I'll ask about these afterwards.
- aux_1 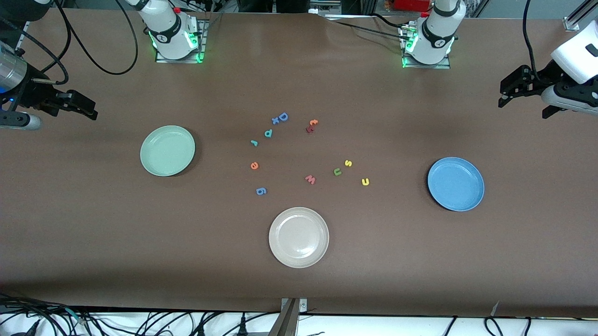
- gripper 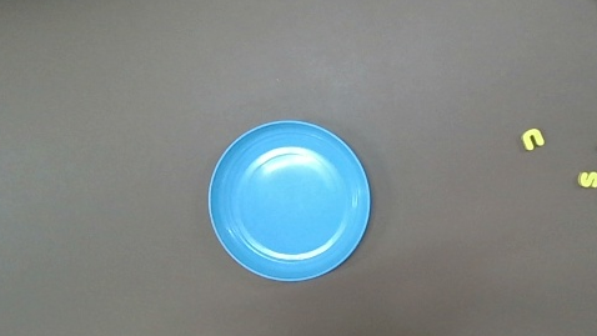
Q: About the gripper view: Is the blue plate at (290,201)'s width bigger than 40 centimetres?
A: Nope
